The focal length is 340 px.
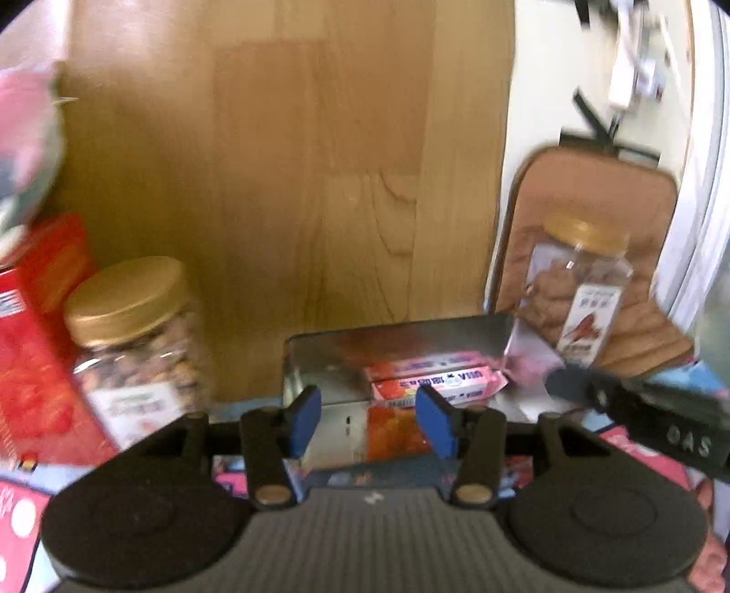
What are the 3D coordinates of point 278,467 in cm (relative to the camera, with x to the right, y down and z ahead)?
(-2.1, 3.4, 6.8)

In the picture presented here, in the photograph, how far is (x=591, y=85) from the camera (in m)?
0.257

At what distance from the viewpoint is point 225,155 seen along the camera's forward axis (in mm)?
235

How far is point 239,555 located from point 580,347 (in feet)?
1.122

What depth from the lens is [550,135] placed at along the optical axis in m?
0.288

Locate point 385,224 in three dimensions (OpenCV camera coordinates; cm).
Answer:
(1.1, -8.3, 30.8)

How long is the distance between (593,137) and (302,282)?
369 millimetres

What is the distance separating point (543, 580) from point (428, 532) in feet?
0.073

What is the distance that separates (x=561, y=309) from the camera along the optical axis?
280 millimetres

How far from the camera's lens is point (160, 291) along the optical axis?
173 millimetres

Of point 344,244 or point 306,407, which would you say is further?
point 344,244

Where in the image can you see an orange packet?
(392, 431)

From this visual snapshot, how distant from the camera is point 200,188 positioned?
0.243m

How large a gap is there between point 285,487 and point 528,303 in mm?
320

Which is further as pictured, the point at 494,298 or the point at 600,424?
the point at 494,298

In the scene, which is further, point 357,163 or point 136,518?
point 357,163

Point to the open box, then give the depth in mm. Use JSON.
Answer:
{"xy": [397, 342], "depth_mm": 277}

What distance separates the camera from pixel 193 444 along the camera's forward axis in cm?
7.3

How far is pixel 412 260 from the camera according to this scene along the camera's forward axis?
0.337 m
